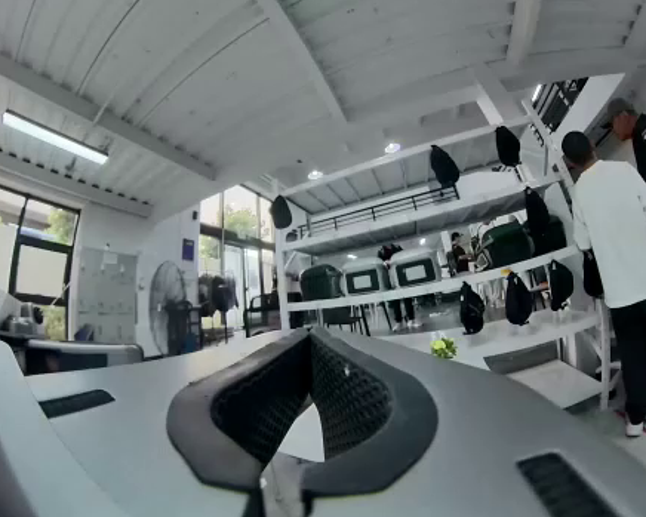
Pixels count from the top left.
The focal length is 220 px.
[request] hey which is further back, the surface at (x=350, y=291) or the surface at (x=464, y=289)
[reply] the surface at (x=350, y=291)
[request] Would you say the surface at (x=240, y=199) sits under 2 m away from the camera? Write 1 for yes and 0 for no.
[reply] 0
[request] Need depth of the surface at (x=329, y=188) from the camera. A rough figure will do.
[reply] 1.7 m.
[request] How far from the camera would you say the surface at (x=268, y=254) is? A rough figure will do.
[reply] About 6.5 m from the camera.
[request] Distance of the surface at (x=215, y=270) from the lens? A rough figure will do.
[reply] About 5.0 m.
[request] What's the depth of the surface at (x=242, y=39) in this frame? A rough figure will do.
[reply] 1.1 m.
